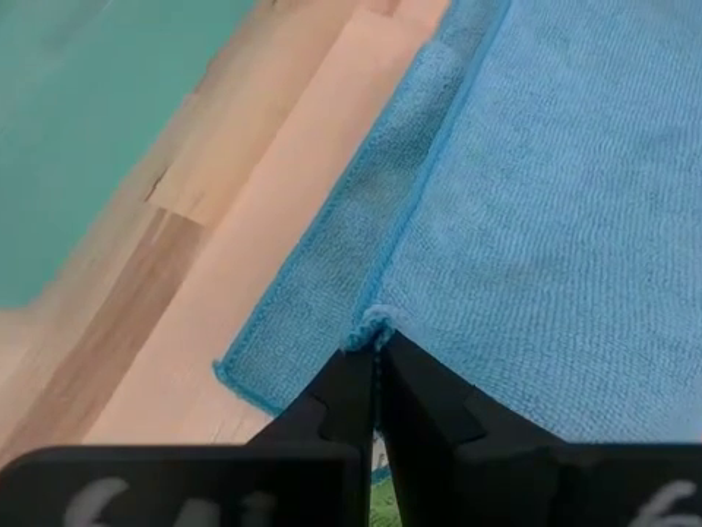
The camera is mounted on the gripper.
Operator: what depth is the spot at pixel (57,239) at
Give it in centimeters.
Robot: 20.8
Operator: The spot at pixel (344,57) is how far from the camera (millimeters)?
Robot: 250
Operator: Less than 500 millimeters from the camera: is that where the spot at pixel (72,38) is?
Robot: Yes.
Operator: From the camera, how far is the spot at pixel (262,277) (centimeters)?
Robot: 20.0
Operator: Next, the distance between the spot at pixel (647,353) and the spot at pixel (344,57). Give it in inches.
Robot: 7.6
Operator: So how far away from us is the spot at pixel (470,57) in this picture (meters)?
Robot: 0.235
